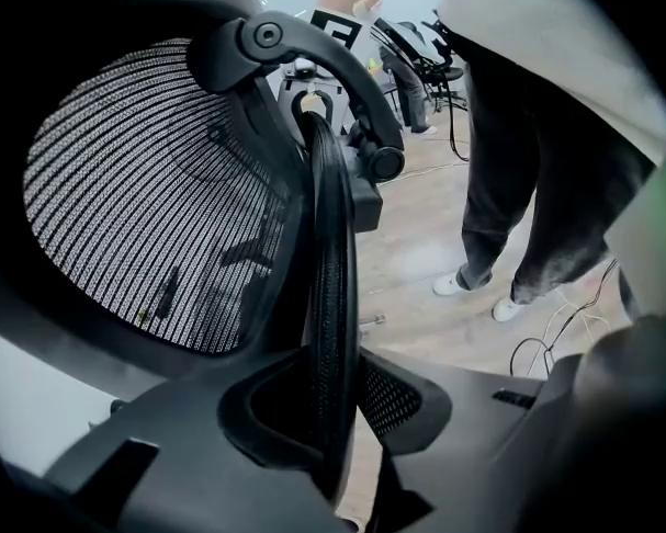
The depth of point (425, 148) is 55.8in.
The depth of point (441, 191) is 46.2in.
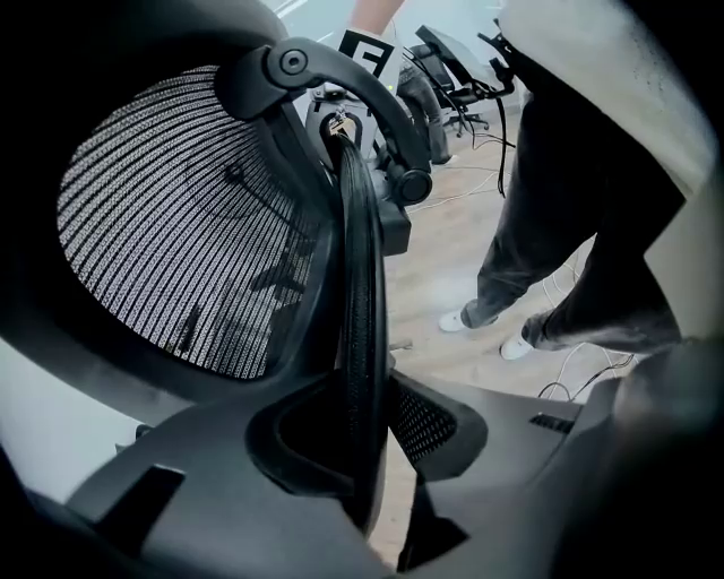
The depth of point (468, 204) is 49.7in.
The depth of point (454, 188) is 55.3in.
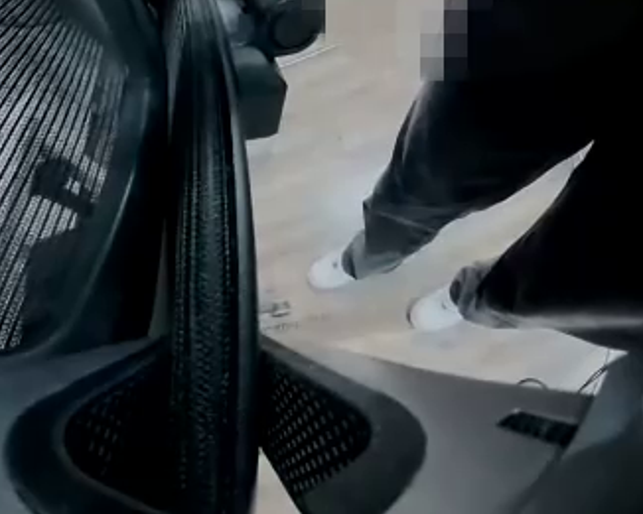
The depth of point (421, 302) is 43.6in.
The depth of point (314, 97) is 53.9in.
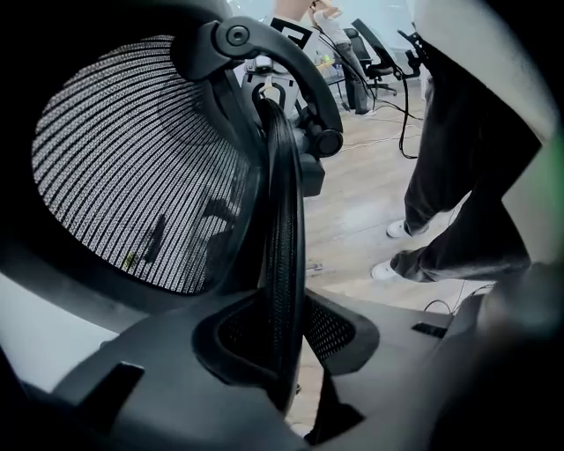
The depth of point (337, 203) is 48.2in.
The depth of point (341, 172) is 52.3in.
